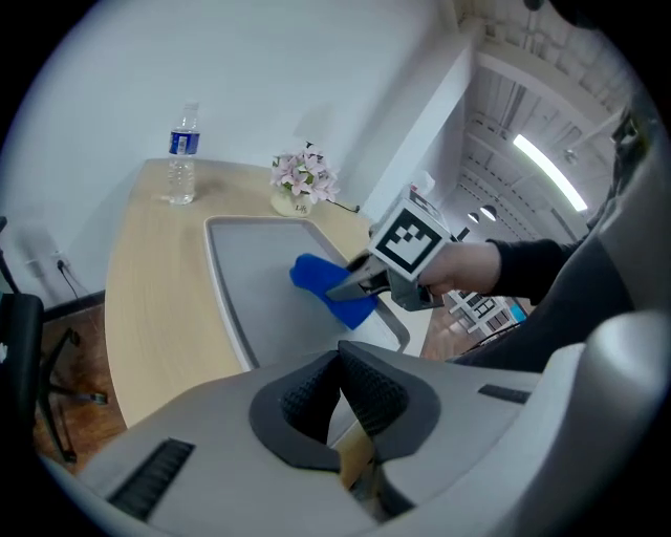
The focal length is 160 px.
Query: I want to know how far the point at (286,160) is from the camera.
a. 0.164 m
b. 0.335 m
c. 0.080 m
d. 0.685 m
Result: b
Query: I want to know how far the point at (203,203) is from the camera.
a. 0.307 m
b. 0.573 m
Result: a
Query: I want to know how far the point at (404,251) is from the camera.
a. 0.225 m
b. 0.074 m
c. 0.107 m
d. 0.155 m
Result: d
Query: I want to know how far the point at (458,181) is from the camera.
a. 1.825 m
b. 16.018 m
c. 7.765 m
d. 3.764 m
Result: d
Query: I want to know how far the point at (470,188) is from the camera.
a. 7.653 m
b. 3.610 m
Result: b
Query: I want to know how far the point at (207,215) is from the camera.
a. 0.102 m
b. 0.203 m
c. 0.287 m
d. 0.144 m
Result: c
